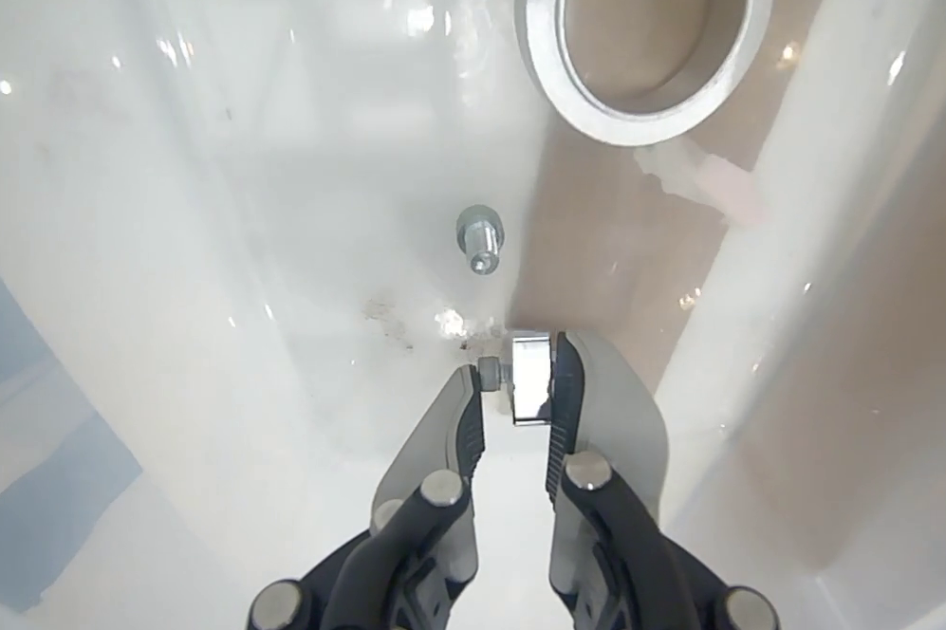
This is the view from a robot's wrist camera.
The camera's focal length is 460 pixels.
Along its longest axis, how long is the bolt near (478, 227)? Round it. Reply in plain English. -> About 2 cm, I think.
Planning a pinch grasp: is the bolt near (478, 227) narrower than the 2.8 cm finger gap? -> yes
